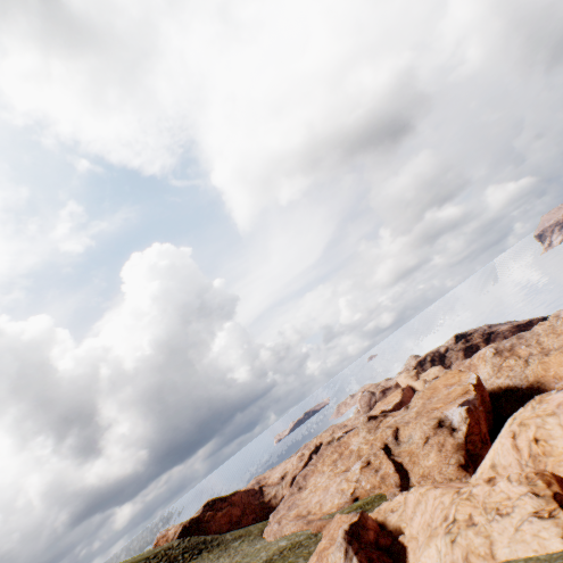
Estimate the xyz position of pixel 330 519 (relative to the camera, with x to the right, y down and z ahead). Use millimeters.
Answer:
(5115, 25779, 37726)

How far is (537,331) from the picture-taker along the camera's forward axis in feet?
231

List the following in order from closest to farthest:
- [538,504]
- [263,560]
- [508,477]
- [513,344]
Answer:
[538,504], [508,477], [263,560], [513,344]

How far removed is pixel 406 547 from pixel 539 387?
44440mm

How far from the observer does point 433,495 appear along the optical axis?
2656 cm

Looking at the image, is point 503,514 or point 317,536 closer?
point 503,514

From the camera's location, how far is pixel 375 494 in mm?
40764

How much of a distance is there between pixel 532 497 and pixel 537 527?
1.73 metres

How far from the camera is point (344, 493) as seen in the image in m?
44.5

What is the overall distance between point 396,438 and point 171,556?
1396 inches

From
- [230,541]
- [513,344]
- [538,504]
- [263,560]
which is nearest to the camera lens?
[538,504]

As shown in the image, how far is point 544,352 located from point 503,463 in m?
45.1

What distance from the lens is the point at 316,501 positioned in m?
47.3

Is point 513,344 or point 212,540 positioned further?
point 513,344

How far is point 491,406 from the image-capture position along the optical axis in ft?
200

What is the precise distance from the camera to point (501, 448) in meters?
27.7

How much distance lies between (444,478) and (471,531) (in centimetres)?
1845

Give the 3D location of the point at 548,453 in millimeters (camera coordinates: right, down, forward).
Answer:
(17537, 11587, 24870)

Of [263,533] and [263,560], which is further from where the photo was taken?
[263,533]

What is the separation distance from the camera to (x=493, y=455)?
2845 centimetres

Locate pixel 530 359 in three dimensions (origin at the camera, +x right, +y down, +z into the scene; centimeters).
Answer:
(4099, 1364, 6347)

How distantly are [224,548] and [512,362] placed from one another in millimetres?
57175

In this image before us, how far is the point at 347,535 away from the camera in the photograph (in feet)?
82.6
